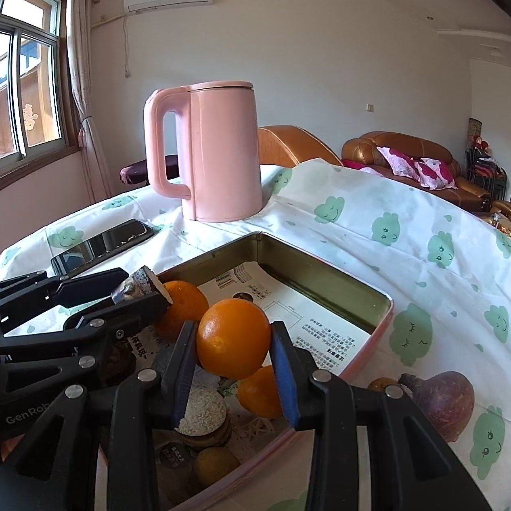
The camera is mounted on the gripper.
**Question:** How wide is the orange seen at (234, 331) from the gripper's point of view?
a) 7.1 cm b) 3.4 cm c) 1.6 cm
**Answer:** b

**Question:** nearer the camera? the pink kettle seen at (216, 122) or the orange seen at (234, 331)
a) the orange b) the pink kettle
**Answer:** a

